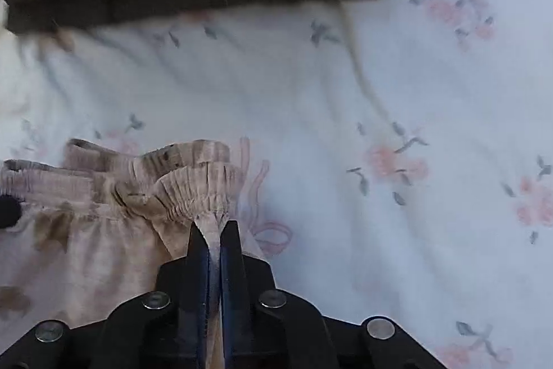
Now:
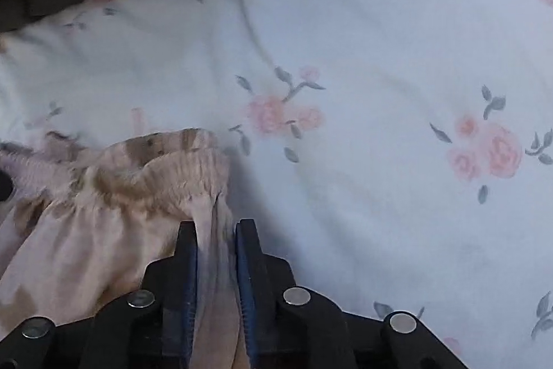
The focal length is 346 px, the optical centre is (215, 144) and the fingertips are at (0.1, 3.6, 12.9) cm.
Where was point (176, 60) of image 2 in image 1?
[288, 96]
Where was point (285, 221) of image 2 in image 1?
[393, 255]
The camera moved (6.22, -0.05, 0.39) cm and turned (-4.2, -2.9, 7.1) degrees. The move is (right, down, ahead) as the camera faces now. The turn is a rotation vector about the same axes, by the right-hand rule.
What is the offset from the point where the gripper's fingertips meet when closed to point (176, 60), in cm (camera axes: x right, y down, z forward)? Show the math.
In image 1: (288, 96)
Lens distortion: small
Corrected for the turn = (288, 96) rotated by (4.2, 2.9, -7.1) degrees = (299, 59)
Parallax in x = 299 − 176 = 123 px
Pixels from centre = 299 − 215 = 84 px
Depth = (focal length × move right − pixels from centre × move ahead) ÷ parallax = (346 × 6.22 − 84 × 0.39) ÷ 123 = (2152.12 − 32.76) ÷ 123 = 2119.36 ÷ 123 = 17.2 cm
Right of the camera = (x − centre x) × depth ÷ focal length = (176 − 215) × 17.2 ÷ 346 = -1.9 cm
Down from the camera = (y − centre y) × depth ÷ focal length = (60 − 144) × 17.2 ÷ 346 = -4.2 cm
From the fingertips = (right, down, depth) − fingertips = (-1.9, -4.2, 17.2) − (0.1, 3.6, 12.9) = (-2.0, -7.8, 4.3) cm
Between the fingers? no
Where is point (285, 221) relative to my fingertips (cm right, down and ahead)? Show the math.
In image 1: (393, 255)
Lens distortion: too large to triangulate
Depth ≈ 12.4 cm
Right of the camera = (x − centre x) × depth ÷ focal length = (285 − 215) × 12.4 ÷ 346 = 2.5 cm
Down from the camera = (y − centre y) × depth ÷ focal length = (221 − 144) × 12.4 ÷ 346 = 2.8 cm
From the fingertips = (right, down, depth) − fingertips = (2.5, 2.8, 12.4) − (0.1, 3.6, 12.9) = (2.4, -0.8, -0.5) cm
Between the fingers? maybe
